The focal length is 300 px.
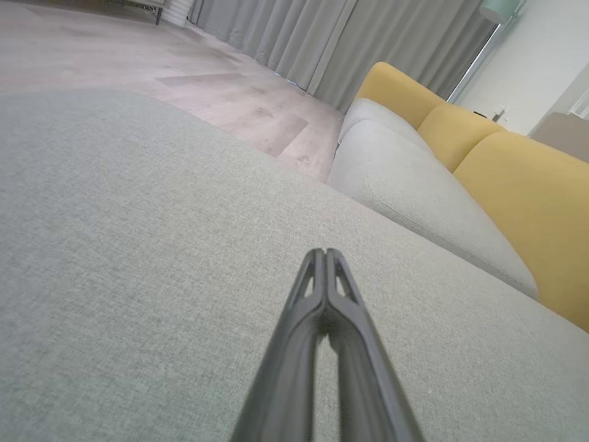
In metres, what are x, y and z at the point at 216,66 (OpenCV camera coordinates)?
(-0.586, -1.175, 2.371)

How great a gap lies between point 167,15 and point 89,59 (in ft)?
5.848

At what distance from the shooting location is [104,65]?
1.411 metres

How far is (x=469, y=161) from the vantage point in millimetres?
1478

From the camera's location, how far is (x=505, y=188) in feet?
3.596

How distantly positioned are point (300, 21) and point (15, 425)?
3.809 metres

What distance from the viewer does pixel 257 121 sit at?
1.781m

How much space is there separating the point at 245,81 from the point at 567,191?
2237 mm

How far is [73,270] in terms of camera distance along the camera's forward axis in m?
0.176

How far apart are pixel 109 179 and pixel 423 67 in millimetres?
3706

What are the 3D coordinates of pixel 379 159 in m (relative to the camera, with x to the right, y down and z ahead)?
(0.255, -0.185, 0.886)

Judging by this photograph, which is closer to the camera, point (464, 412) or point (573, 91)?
point (464, 412)

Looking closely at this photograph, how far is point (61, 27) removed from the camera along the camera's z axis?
1.538m

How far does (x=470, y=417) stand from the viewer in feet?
0.666

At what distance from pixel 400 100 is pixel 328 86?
3.682 feet

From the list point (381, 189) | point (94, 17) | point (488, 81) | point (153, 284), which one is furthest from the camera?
point (488, 81)

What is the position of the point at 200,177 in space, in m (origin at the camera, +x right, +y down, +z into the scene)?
(-0.091, -0.043, 0.303)

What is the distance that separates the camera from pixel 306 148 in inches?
71.88

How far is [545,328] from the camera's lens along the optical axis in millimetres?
386

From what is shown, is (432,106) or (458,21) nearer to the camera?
(432,106)

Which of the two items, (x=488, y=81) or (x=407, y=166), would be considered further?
(x=488, y=81)

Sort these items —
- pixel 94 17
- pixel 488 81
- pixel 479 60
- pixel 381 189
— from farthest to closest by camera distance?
pixel 479 60 > pixel 488 81 > pixel 94 17 > pixel 381 189

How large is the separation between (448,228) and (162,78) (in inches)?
62.27
